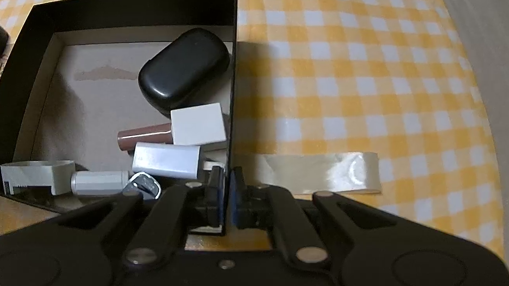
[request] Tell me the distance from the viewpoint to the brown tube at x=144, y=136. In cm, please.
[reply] It's about 21.6 centimetres away.
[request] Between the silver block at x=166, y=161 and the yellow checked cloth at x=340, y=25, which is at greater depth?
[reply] I'd go with the yellow checked cloth.
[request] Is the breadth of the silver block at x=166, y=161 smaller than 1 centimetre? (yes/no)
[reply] No
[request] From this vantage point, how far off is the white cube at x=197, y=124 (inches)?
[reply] Roughly 8.4 inches from the viewpoint.
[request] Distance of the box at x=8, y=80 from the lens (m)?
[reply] The box at x=8, y=80 sits about 0.198 metres away.
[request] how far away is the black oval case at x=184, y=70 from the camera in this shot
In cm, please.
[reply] 22.6 centimetres or so.
